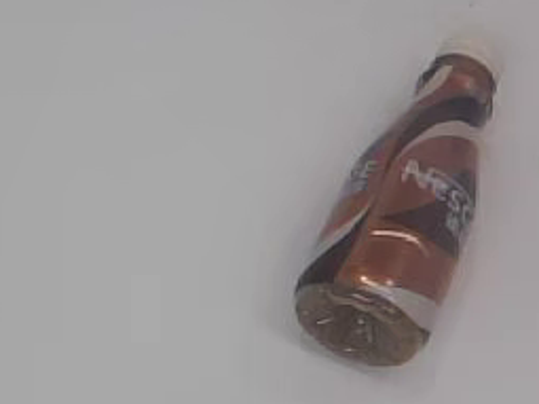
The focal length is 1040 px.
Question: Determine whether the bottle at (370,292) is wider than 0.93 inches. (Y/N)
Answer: Y

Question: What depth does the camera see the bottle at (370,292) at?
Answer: I'd estimate 39.6 centimeters.

